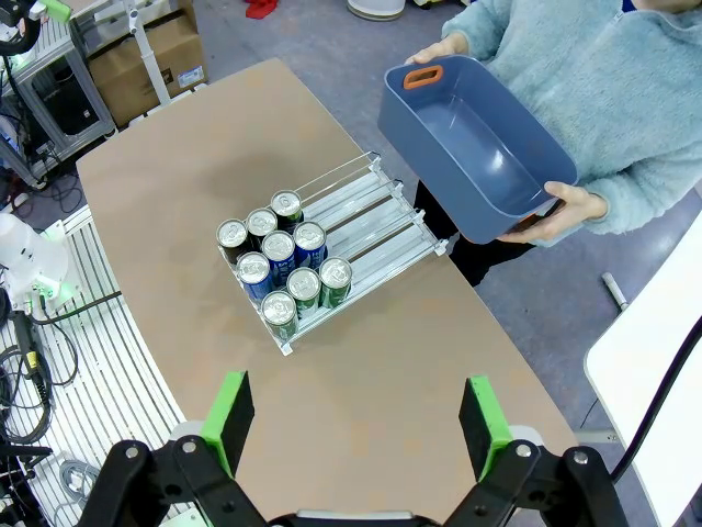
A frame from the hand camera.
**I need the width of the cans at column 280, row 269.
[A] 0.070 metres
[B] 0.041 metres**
B

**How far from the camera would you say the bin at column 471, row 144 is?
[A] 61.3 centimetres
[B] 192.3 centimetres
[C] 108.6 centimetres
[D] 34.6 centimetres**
A

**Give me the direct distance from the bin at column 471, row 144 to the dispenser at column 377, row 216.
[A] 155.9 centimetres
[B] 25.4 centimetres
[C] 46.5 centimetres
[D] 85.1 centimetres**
B

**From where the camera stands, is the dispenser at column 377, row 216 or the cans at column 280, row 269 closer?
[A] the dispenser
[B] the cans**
B

